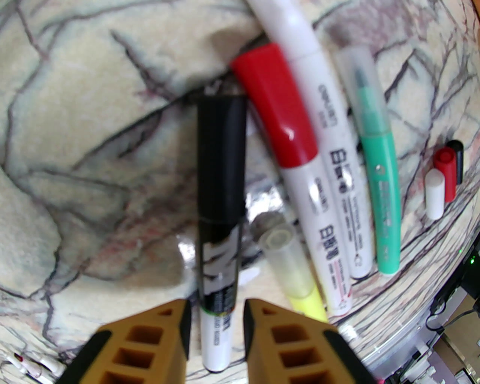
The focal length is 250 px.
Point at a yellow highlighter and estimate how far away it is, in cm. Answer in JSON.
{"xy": [303, 296], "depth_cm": 10.1}
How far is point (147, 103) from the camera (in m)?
0.074
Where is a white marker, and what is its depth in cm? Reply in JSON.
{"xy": [323, 233], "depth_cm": 8.7}
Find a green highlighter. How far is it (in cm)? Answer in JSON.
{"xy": [383, 195], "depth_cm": 9.4}
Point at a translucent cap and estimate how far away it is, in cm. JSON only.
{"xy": [281, 248], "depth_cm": 9.2}
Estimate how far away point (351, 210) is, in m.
0.087
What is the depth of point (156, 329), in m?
0.068
